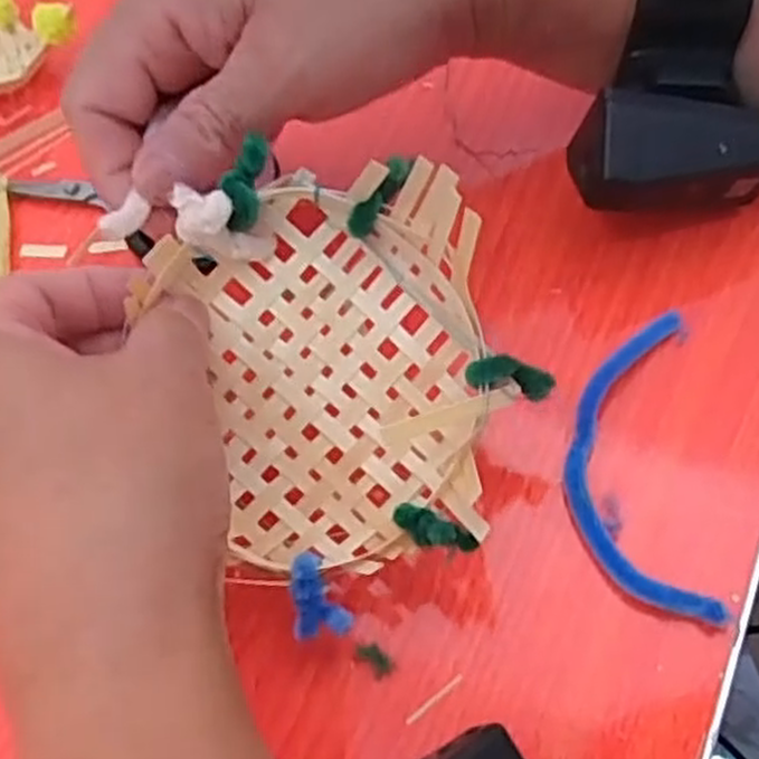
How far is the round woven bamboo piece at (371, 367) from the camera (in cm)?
25.1
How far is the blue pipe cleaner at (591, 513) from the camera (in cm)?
27.8
